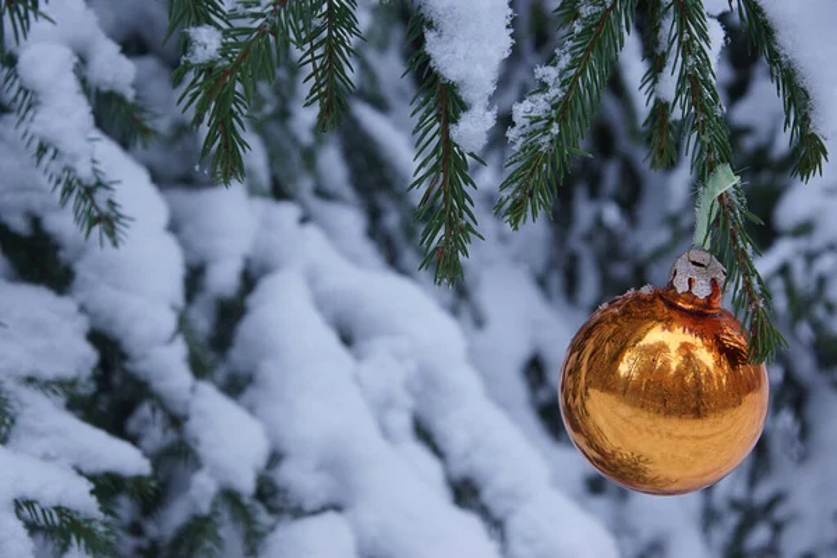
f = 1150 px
### Depth to pixel <486, 21>, please. Tell me briefly.
315 mm or so.

### From where this photo was taken, how far away is pixel <646, 352>? Tell me briefly.
Close to 333 mm.

### Of the ornament hanging loop at <710, 202> and pixel <187, 401>, which sits deeper in the scene? Tell me briefly.
I'd go with pixel <187, 401>.

### Is it more than 200 mm from the camera to the ornament metal cap at <698, 279>?
yep

### Can you measure the gold christmas ornament at <666, 385> to the ornament hanging loop at <710, 202>? Tell me briefly.
It comes to 54 mm.

### Can you estimate how far the ornament metal cap at <698, 279> is from pixel <728, 332>? Tell me briefly.
Roughly 18 mm in a straight line.

### So how far away from us is the gold christmas ornament at <666, 385> in this picture? Tell me briefly.
It's about 330 mm away.

